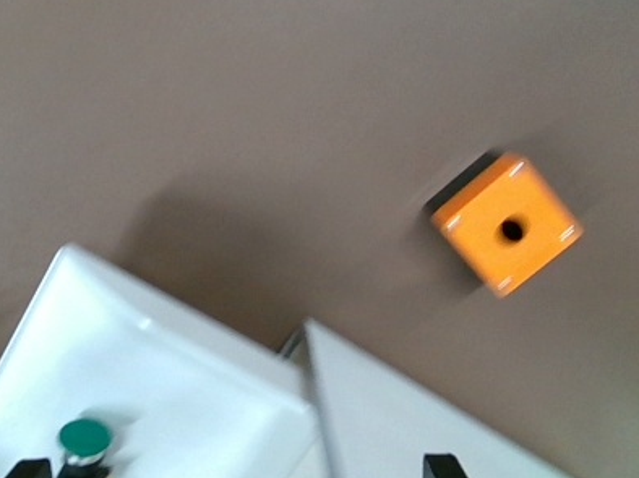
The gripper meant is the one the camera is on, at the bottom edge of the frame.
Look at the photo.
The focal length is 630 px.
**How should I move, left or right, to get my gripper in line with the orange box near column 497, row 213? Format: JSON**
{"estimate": "right"}

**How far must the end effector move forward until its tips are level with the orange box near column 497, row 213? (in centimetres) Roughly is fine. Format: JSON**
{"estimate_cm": 30}

